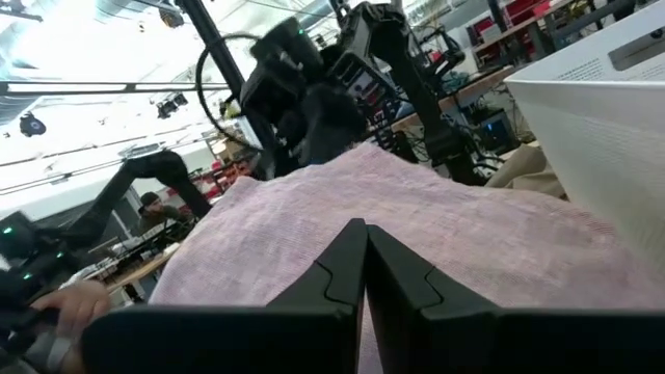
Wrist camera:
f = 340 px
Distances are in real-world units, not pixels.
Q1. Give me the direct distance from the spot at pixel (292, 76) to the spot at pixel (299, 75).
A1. 0.9 cm

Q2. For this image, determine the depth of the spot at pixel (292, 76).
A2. 33.1 cm

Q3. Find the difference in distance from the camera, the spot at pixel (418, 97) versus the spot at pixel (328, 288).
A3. 60.6 cm

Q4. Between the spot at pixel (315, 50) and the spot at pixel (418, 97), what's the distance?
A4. 34.9 cm

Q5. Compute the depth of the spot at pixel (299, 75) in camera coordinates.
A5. 33.6 cm

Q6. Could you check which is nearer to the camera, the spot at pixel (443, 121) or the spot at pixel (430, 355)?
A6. the spot at pixel (430, 355)

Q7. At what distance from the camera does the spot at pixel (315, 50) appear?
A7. 37.7 cm

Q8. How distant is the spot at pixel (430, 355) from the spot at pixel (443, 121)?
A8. 67.8 cm

